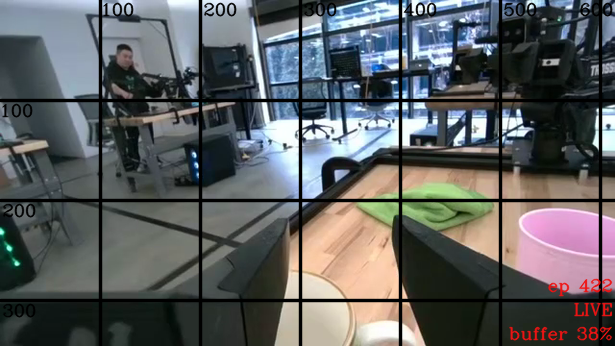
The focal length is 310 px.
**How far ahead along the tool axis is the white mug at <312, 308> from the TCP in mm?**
roughly 55 mm

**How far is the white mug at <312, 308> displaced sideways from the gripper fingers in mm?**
left 9 mm

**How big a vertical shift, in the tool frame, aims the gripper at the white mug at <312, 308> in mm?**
down 86 mm

